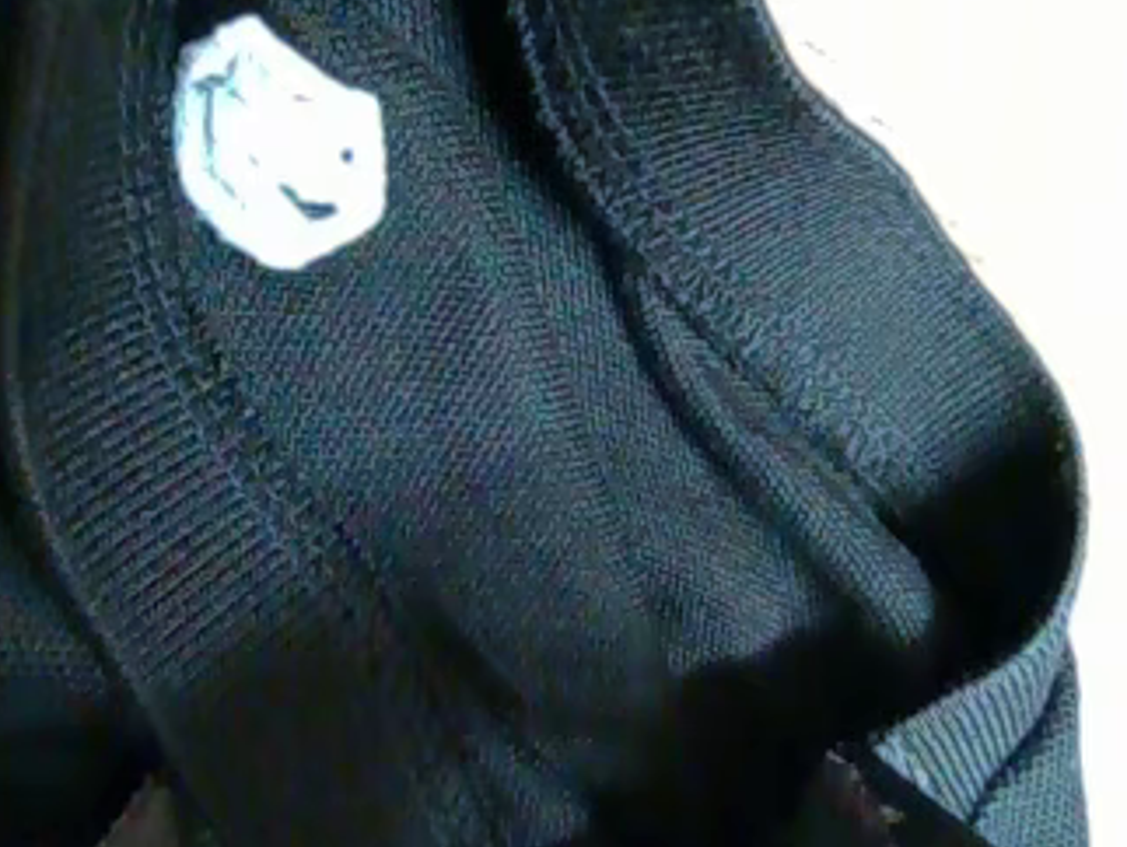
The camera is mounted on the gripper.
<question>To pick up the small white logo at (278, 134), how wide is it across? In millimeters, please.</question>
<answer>17 mm wide.</answer>
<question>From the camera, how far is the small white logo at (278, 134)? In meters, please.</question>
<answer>0.08 m.</answer>
